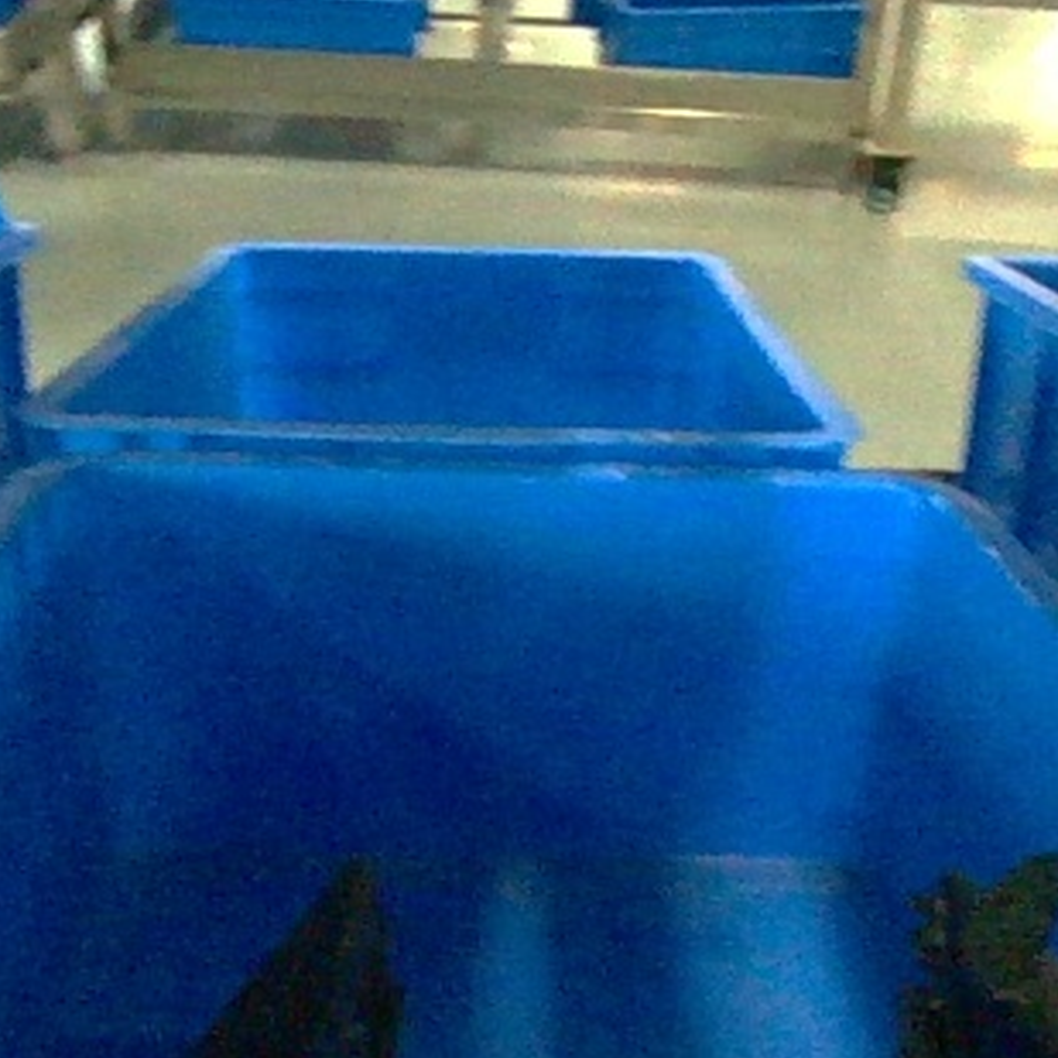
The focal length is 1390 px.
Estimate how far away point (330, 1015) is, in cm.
8.2
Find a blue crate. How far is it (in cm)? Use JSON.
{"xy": [333, 354], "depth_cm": 90.5}
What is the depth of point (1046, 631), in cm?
38.1
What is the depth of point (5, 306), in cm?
84.1
